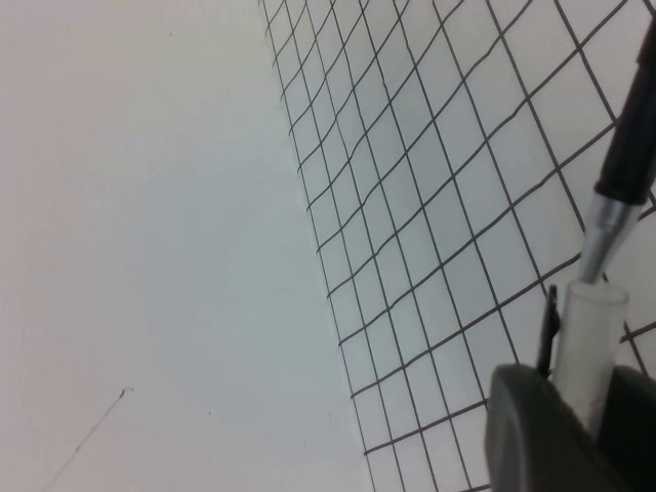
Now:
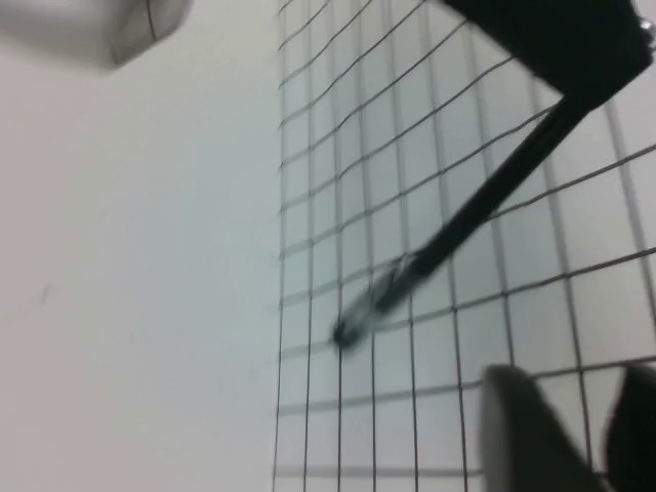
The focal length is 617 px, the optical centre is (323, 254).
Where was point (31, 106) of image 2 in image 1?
[51, 232]
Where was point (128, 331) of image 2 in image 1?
[193, 410]
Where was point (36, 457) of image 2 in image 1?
out of view
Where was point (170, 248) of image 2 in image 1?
[210, 321]
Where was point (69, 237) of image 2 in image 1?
[115, 339]
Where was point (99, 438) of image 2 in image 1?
out of view
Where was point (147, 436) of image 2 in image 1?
out of view
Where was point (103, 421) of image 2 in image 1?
out of view
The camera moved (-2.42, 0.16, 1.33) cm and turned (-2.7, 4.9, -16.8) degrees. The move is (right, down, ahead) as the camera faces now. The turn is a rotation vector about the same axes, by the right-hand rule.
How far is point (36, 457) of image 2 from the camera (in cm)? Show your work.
Same point in image 1: out of view, so can't triangulate
Depth ≈ 38.7 cm
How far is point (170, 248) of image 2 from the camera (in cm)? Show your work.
Same point in image 1: (210, 321)
Lens distortion: small
With the camera's turn undone = (210, 321) rotated by (2.7, -4.9, 16.8) degrees = (145, 249)
Parallax in x = 145 − 170 = -25 px
Pixels from centre = 145 − 323 = -178 px
Depth = (focal length × move right − pixels from centre × move ahead) / parallax = (617 × (-2.42) − (-178) × 1.33) / (-25) = (-1493.14 − (-236.74)) / (-25) = -1256.4 / (-25) = 50.3 cm
